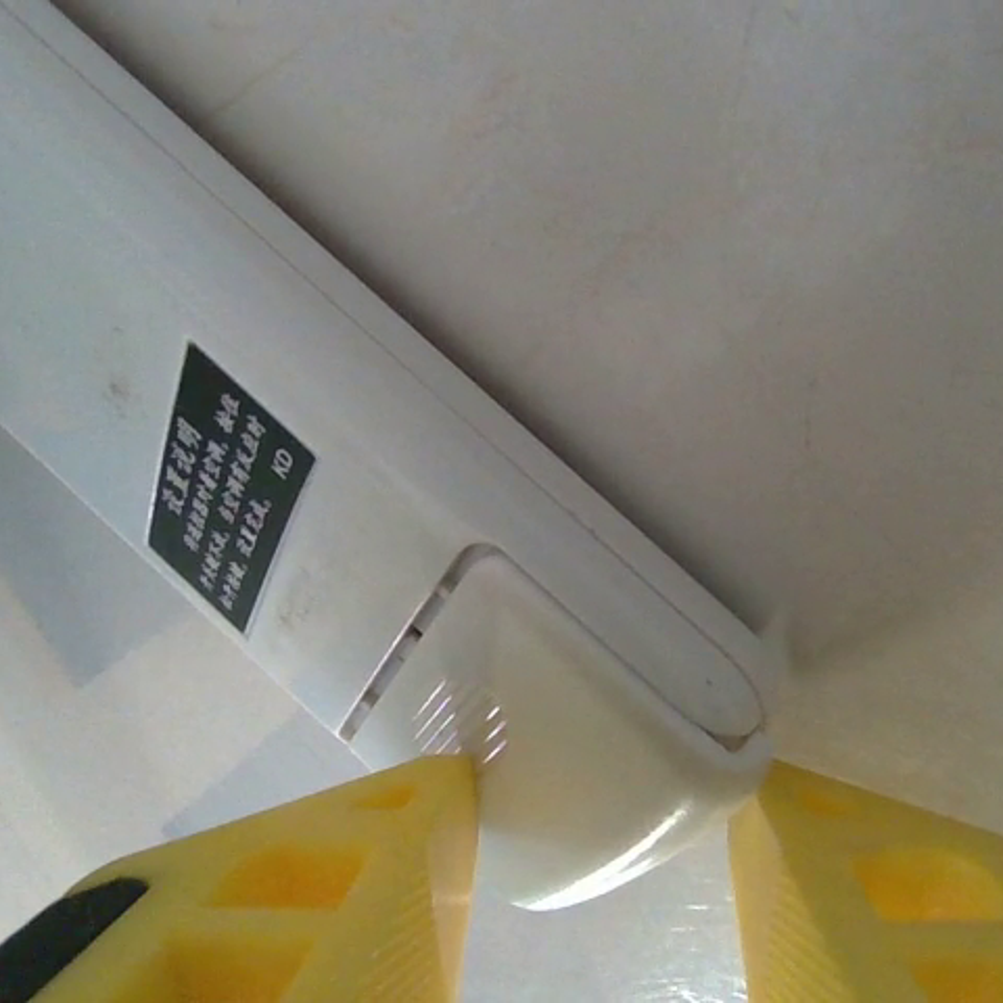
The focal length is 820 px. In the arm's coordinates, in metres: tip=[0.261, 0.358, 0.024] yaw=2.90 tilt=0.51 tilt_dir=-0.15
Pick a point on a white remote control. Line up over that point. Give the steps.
White remote control: pixel (347, 398)
Where the gripper would land: (605, 795)
Gap right in the image ≈ -0.027 m
Gap up in the image ≈ 0.045 m
Image right, in the arm's axes = (cos(yaw), sin(yaw)) = (cos(2.90), sin(2.90)) = (-0.971, 0.239)
Image up, in the arm's axes = (-sin(yaw), cos(yaw)) = (-0.239, -0.971)
Move = gap right · image right + gap up · image up = -0.027 · (-0.971, 0.239) + 0.045 · (-0.239, -0.971) = (0.015, -0.050) m
New position = tip + move = (0.261, 0.358) + (0.015, -0.050) = (0.276, 0.308) m
Length of the move = √(0.015² + (-0.050)²) = 0.052 m
Lined up before moving (within 0.02 m)? 0.052 ≥ 0.02, so no
